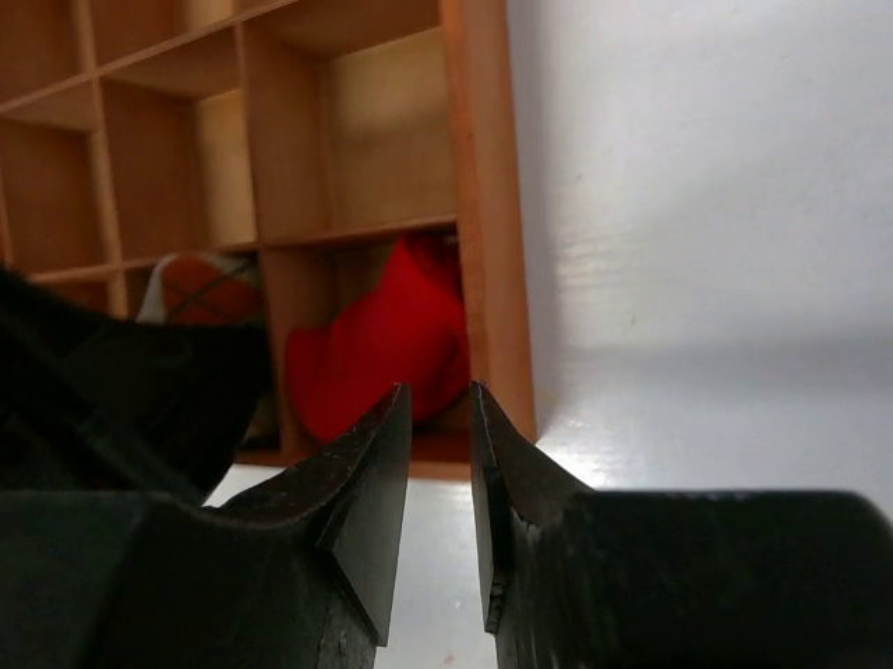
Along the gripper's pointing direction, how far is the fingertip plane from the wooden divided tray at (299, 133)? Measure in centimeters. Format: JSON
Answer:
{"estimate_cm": 12.9}
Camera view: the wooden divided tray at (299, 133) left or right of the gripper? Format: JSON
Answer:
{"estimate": "left"}
